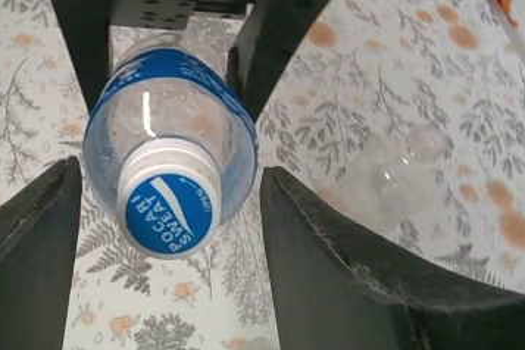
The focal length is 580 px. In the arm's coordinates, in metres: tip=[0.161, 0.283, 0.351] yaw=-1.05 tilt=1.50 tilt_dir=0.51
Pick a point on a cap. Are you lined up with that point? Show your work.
Cap: pixel (171, 203)
Spot straight below the gripper: (163, 194)
Error right in the image ~ 0.003 m
Error up in the image ~ -0.001 m
Image right, in the arm's axes = (cos(yaw), sin(yaw)) = (cos(-1.05), sin(-1.05)) = (0.498, -0.867)
Image up, in the arm's axes = (-sin(yaw), cos(yaw)) = (0.867, 0.498)
Move = error right * image right + error up * image up = 0.003 * (0.498, -0.867) + (-0.001) * (0.867, 0.498) = (0.001, -0.003) m
Goal = tip + move = (0.161, 0.283) + (0.001, -0.003) = (0.162, 0.280) m
Length of the move = sqrt(0.001**2 + (-0.003)**2) = 0.003 m
Lined up (within 0.02 m)? 0.003 < 0.02, so yes
